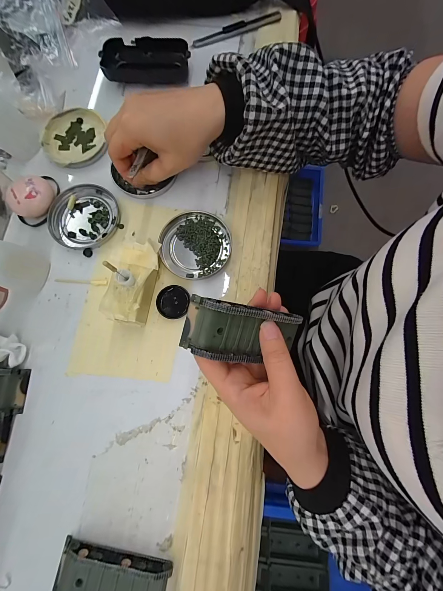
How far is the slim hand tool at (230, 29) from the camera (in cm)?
35.4
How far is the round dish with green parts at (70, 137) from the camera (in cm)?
31.7
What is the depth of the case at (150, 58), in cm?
33.2
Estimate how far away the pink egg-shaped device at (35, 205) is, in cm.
29.0
